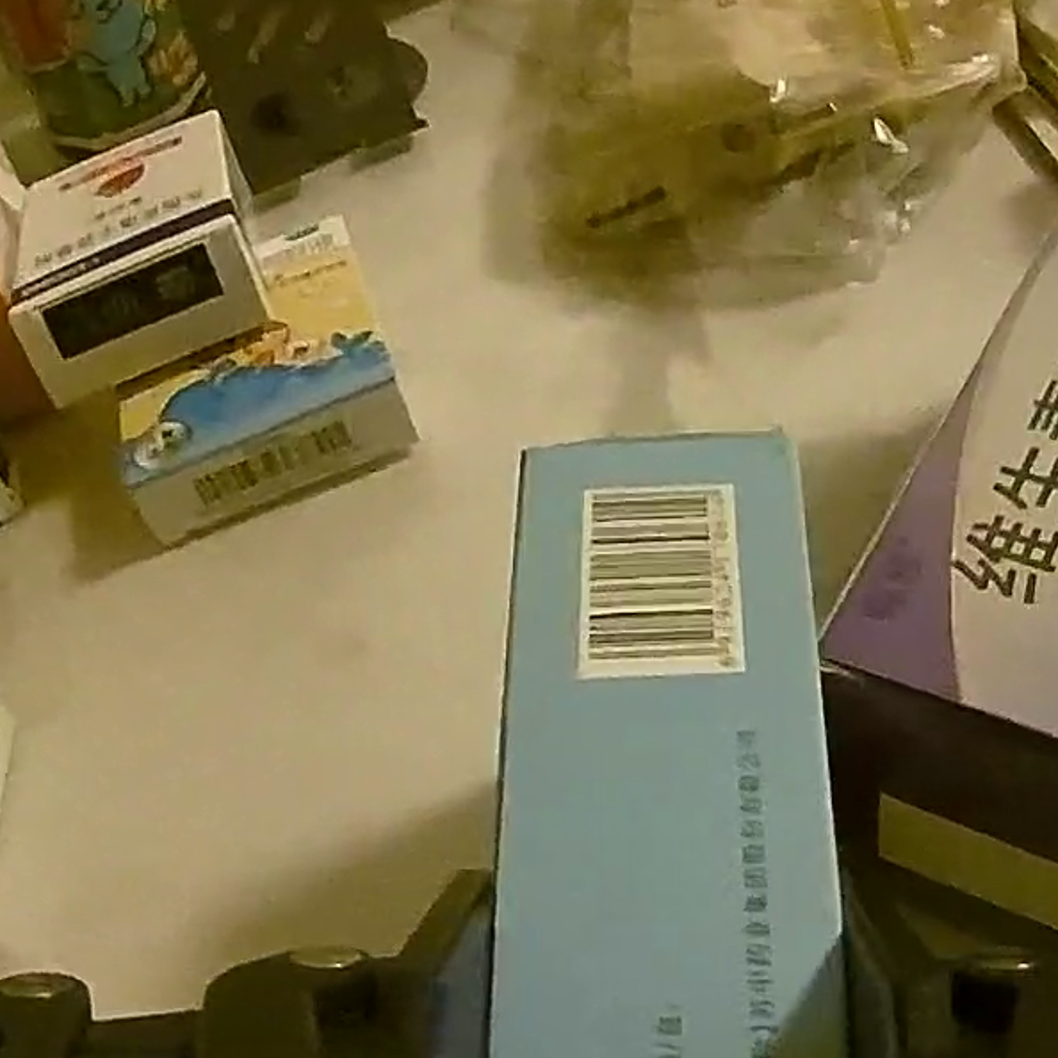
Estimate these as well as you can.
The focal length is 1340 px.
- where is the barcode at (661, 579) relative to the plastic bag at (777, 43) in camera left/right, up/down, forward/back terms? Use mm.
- left: 29 mm, down: 143 mm, back: 193 mm
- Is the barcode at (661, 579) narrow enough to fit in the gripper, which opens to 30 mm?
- yes
